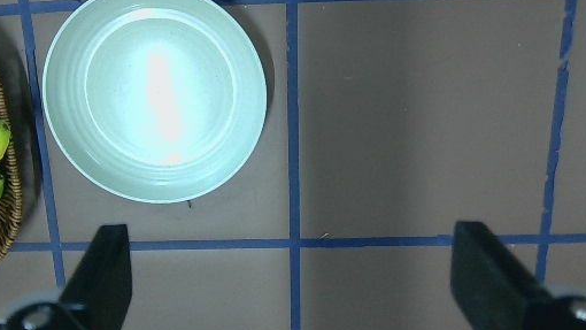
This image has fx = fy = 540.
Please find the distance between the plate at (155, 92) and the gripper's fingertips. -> 34.4 cm in a straight line.
